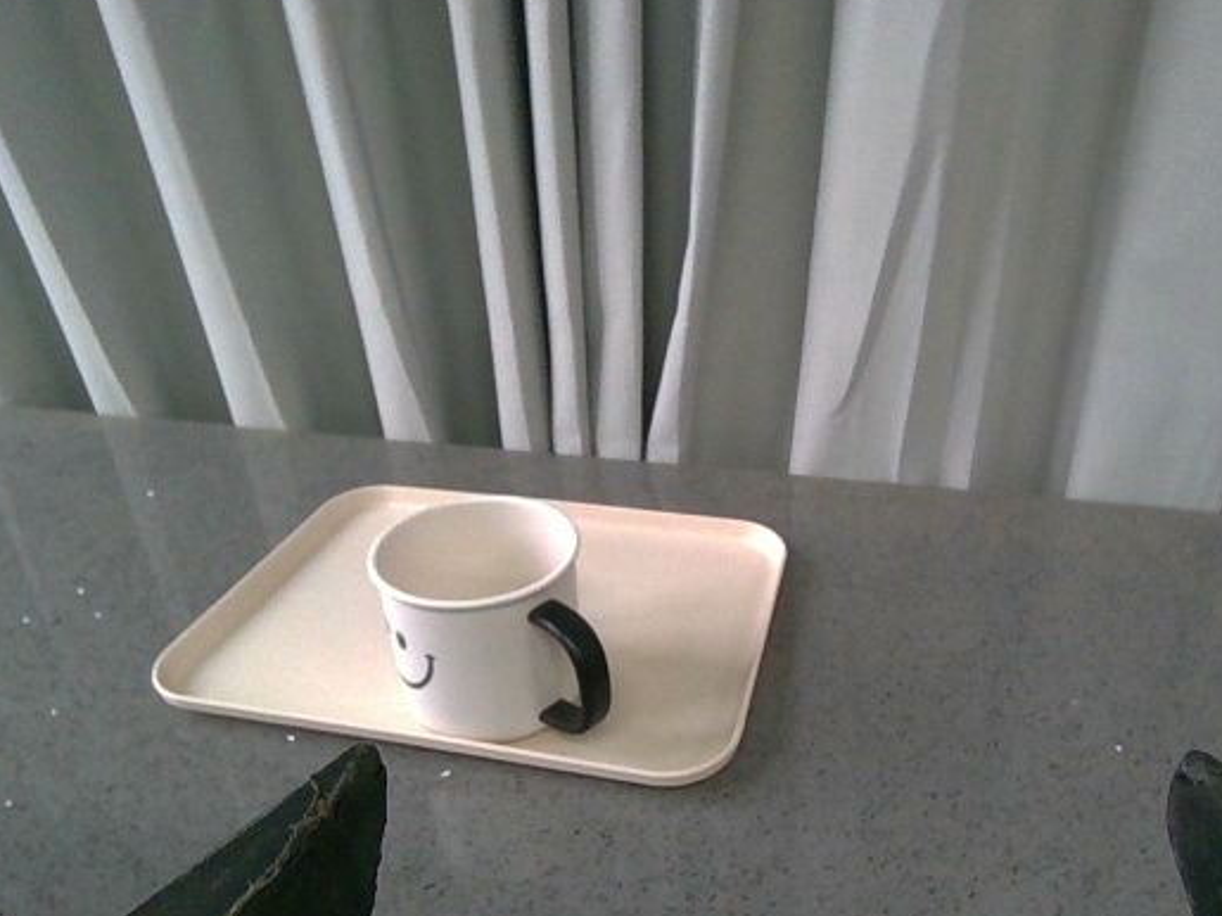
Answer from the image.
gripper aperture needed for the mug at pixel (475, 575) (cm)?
The real width of the mug at pixel (475, 575) is roughly 8.7 centimetres.
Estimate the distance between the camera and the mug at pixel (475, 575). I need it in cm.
The camera depth at the mug at pixel (475, 575) is 46.5 centimetres.
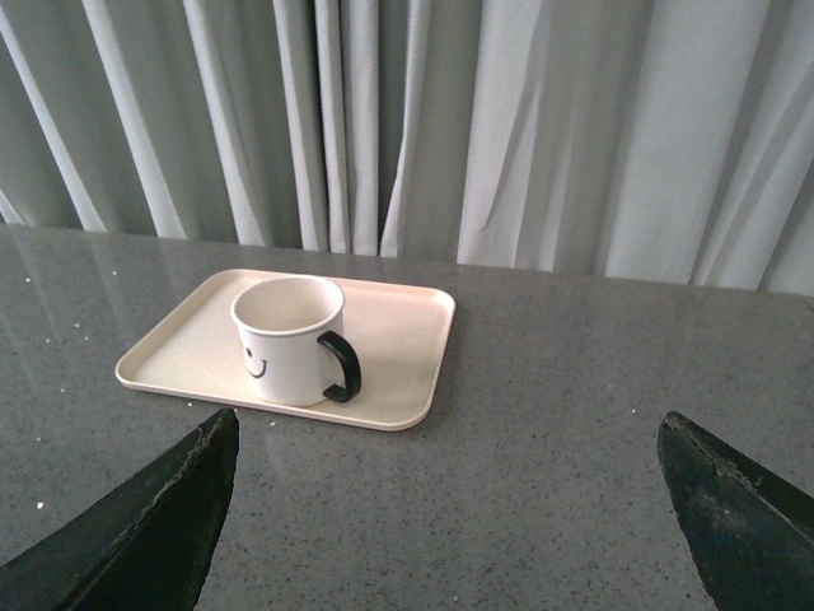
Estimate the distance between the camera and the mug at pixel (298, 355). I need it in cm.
The camera depth at the mug at pixel (298, 355) is 40.3 centimetres.
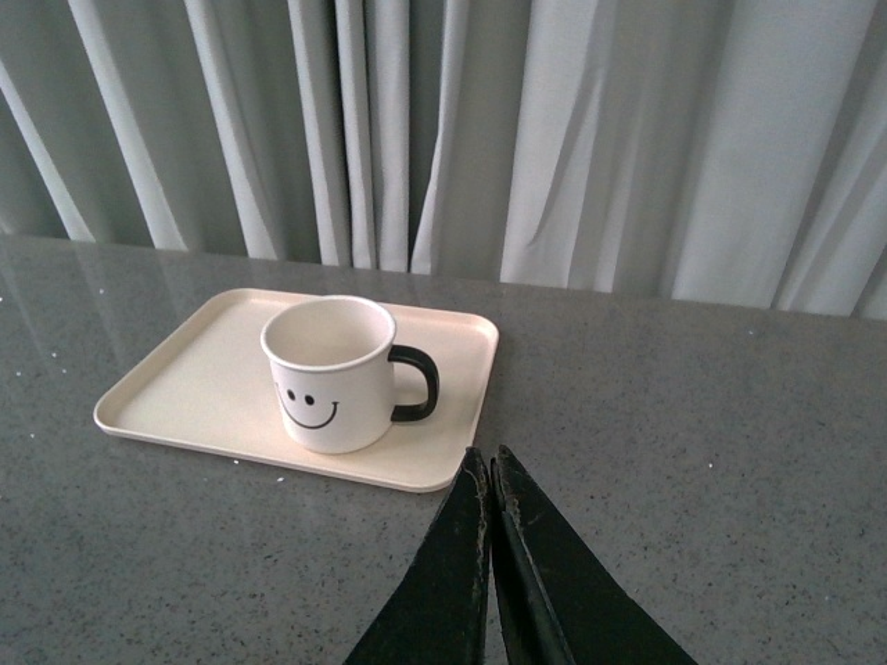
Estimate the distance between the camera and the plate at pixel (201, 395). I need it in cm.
The camera depth at the plate at pixel (201, 395) is 46.4 centimetres.
